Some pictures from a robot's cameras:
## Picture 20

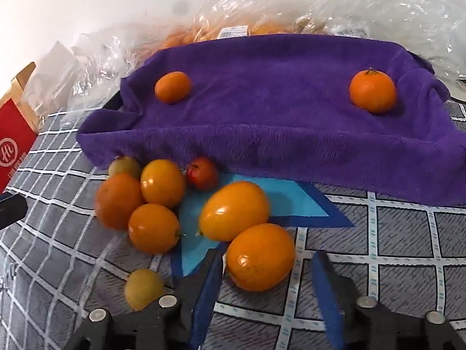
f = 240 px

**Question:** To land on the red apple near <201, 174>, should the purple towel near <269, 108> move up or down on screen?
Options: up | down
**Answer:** down

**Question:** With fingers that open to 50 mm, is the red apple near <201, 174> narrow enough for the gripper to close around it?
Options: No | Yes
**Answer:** Yes

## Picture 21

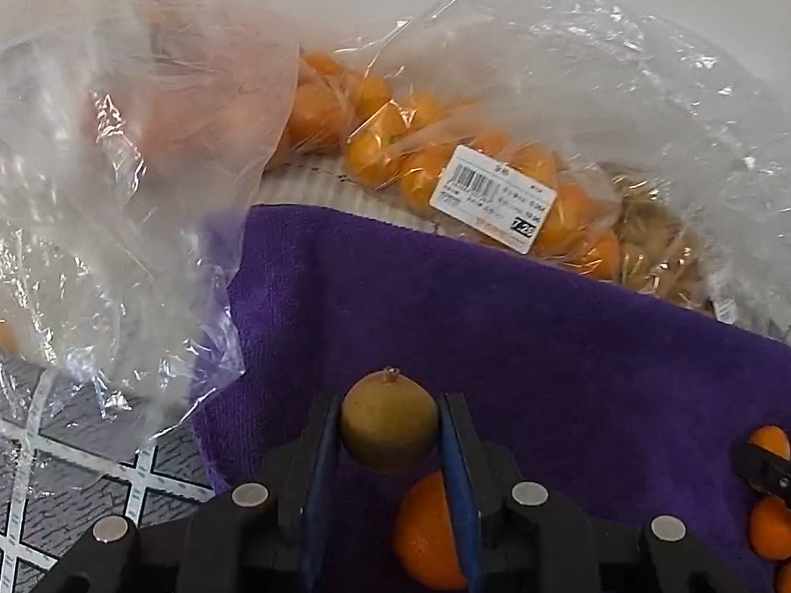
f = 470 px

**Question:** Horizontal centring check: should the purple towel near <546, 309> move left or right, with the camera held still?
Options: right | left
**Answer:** left

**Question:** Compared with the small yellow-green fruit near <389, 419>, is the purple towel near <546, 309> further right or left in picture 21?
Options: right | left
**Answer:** right

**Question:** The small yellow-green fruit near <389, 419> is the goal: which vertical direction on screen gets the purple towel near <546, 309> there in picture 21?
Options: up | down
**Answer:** down

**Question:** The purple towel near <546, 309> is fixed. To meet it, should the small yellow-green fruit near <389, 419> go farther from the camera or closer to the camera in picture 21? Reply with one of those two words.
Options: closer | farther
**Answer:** farther

